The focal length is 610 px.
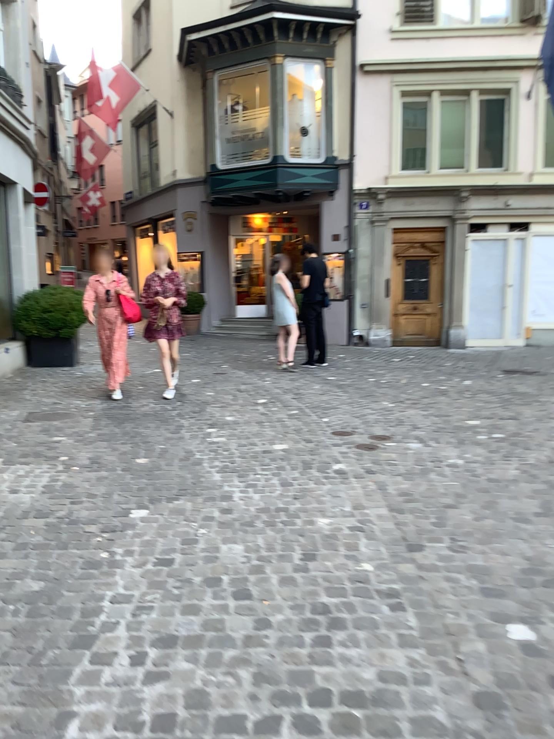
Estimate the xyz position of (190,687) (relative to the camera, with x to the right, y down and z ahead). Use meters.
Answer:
(-0.28, 1.05, 1.97)

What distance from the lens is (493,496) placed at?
12.0ft

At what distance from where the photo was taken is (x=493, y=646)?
7.17ft

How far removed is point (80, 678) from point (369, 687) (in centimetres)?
94

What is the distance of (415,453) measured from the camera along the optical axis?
15.1ft

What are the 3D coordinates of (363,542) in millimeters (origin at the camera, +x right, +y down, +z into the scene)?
(438, 905, 3055)

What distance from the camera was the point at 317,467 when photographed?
4.27m

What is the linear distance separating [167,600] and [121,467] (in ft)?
6.03

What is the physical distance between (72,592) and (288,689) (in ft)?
3.49

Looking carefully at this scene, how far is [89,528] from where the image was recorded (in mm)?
3182

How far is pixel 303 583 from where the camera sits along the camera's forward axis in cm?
265

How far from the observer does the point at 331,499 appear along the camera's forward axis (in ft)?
12.0

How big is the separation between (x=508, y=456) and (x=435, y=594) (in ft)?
7.18

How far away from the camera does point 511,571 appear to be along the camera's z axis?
273cm

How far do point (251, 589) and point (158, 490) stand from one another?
4.36 ft

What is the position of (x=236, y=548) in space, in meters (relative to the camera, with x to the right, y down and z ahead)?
(-0.19, 0.91, 2.98)

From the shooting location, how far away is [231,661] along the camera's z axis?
2105 millimetres
